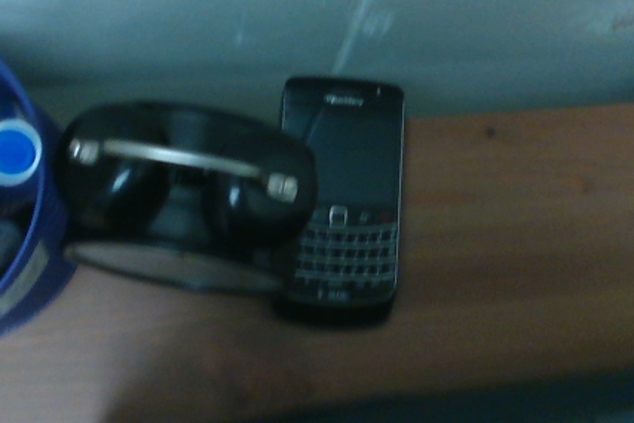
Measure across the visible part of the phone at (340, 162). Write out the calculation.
True size ≈ 10.7 cm
Edge pixels: (334, 307), (344, 79)
Size in pixels = √((344 − 334)² + (307 − 79)²) = 228 px
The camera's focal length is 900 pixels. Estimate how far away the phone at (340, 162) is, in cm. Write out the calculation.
Distance = focal length × true size / size in pixels = 900 × 10.7 / 228 = 42.2 cm
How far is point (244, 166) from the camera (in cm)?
30.0
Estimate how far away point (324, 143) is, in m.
0.422
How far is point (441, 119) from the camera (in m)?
0.443
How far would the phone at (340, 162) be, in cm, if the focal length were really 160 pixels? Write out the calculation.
Distance = focal length × true size / size in pixels = 160 × 10.7 / 228 = 7.5 cm
